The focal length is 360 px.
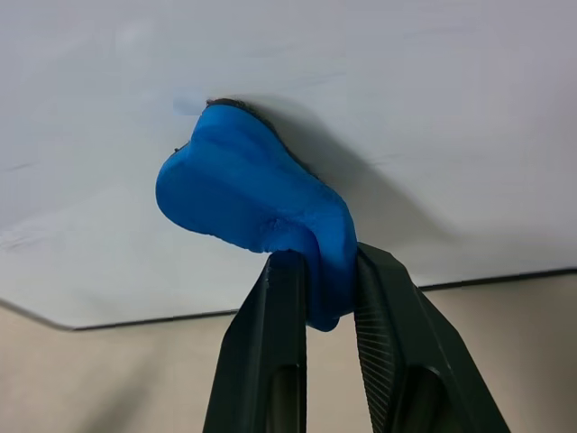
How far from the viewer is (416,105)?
0.286 feet

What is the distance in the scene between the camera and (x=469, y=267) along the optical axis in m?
0.140

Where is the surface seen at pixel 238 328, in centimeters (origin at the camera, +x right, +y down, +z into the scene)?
(-0.9, 2.2, 6.9)

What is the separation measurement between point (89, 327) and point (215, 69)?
0.685ft

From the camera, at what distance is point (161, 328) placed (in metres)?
0.203

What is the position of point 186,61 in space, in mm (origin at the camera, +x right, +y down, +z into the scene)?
(-23, -36, 83)

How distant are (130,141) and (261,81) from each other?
43mm

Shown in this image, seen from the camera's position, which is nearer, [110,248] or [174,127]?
[174,127]

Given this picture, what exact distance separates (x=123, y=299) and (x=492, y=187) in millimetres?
172

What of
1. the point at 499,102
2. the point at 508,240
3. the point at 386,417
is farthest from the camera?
the point at 508,240

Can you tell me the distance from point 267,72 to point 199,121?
20mm

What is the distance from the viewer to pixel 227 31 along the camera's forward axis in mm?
76

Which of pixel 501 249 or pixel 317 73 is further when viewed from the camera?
pixel 501 249

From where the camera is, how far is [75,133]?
3.94 inches

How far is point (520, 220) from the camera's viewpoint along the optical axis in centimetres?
11.7

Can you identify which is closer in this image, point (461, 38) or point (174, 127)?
point (461, 38)

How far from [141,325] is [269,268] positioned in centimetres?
16.1

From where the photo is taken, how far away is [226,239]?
3.77 inches

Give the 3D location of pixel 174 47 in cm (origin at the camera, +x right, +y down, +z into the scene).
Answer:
(-2.5, -3.8, 8.0)

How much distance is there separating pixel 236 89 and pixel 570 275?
0.467ft

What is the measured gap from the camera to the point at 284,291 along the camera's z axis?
2.85 inches

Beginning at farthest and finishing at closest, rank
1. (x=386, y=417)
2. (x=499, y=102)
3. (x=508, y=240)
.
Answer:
(x=508, y=240) → (x=499, y=102) → (x=386, y=417)

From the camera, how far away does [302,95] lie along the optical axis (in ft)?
0.288
